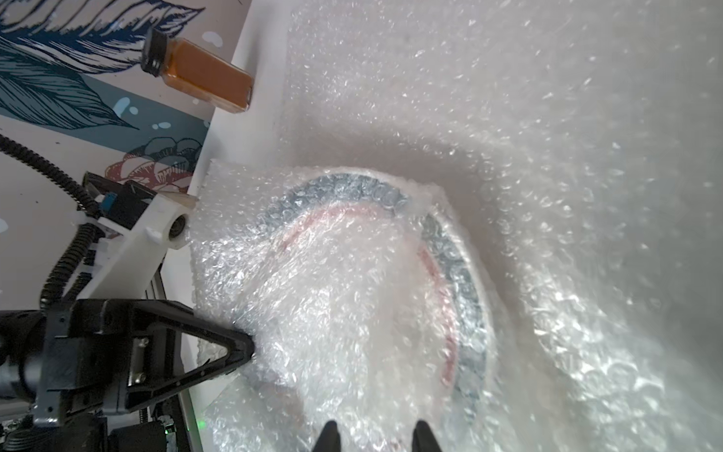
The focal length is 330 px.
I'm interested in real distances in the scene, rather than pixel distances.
The straight-line distance between the spot at pixel (502, 66) and the spot at pixel (353, 20) is 16 cm.
From the camera's viewpoint, the farther of the spot at pixel (8, 117) and the spot at pixel (502, 66) is the spot at pixel (8, 117).
Along the optical axis, the spot at pixel (252, 16) is offset behind the spot at pixel (353, 20) by 17 cm.
Depth-wise, the spot at pixel (155, 430) exceeds the spot at pixel (584, 297) by 27 cm.
The spot at pixel (15, 263) appears at a camera distance of 52 cm.
The spot at pixel (155, 430) and the spot at pixel (252, 16) are 52 cm apart.
